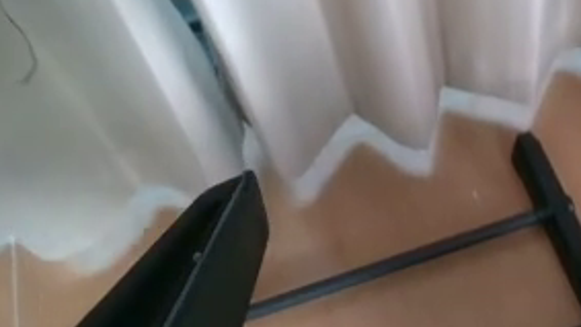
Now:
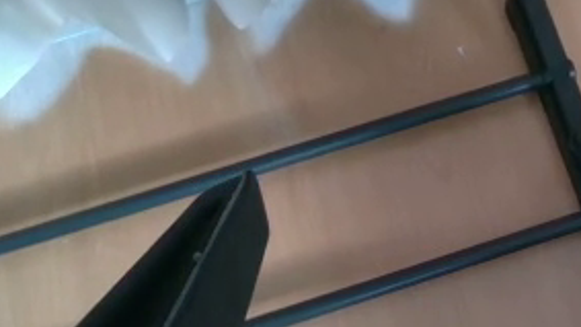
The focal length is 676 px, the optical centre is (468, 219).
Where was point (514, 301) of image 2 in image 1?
out of view
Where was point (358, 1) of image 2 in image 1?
[386, 159]
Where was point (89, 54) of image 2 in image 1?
[160, 211]
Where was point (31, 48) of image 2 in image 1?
[115, 203]
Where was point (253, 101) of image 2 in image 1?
[297, 243]
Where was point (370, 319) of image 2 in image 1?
out of view
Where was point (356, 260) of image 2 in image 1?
out of view
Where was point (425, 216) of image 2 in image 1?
out of view
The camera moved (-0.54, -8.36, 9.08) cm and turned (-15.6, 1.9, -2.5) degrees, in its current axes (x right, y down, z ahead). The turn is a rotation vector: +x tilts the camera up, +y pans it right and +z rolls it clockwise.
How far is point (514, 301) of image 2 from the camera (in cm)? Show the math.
Same point in image 1: out of view, so can't triangulate
Estimated depth ≈ 70.7 cm
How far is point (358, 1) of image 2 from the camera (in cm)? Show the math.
Same point in image 1: (386, 159)
Lens distortion: small
Corrected for the turn = (386, 159) rotated by (15.6, -1.9, 2.5) degrees = (364, -41)
Parallax in y = -41 - 1 = -42 px
Pixels from centre = -41 - 219 = -260 px
Depth = (focal length × move down - pixels from centre × move ahead) / parallax = (676 × (-8.36) - (-260) × 9.08) / (-42) = (-5651.36 - (-2360.8)) / (-42) = -3290.56 / (-42) = 78.3 cm
